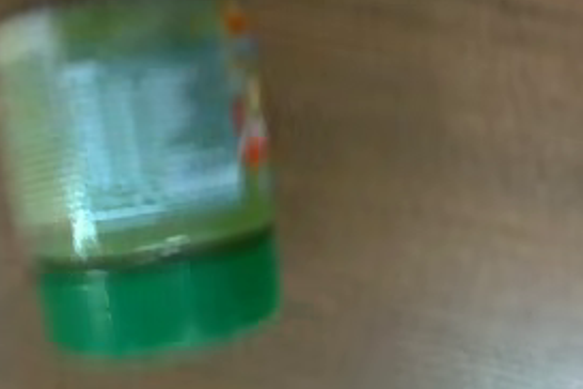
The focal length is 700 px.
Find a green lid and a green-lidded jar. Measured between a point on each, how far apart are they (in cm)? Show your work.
Green lid: pixel (169, 304), depth ≈ 16.5 cm
Green-lidded jar: pixel (122, 75), depth ≈ 15.4 cm
Gap in the image plane ≈ 5.2 cm
Depth gap = 16.5 - 15.4 = 1.1 cm
Distance = √(gap in the image plane² + depth gap²) = √(5.2² + 1.1²) = 5.3 cm
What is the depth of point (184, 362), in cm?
23.4
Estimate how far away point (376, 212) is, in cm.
22.2
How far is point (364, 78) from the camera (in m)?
0.21
